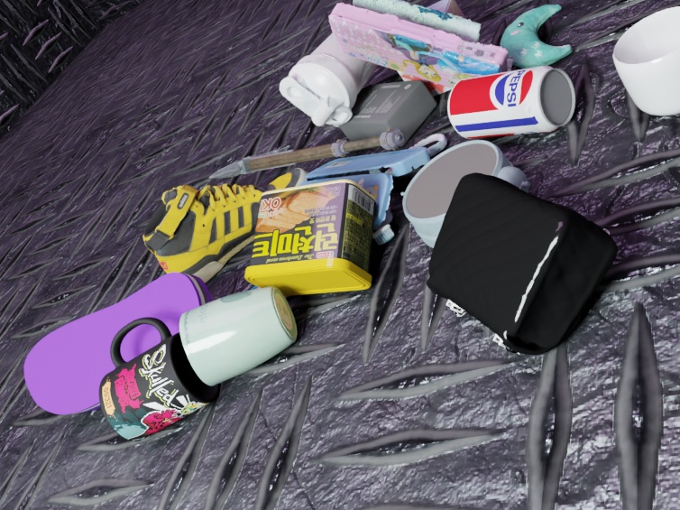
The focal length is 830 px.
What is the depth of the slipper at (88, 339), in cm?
100.2
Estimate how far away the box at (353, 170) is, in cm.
100.5
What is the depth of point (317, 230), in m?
0.860
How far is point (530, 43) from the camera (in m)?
1.012
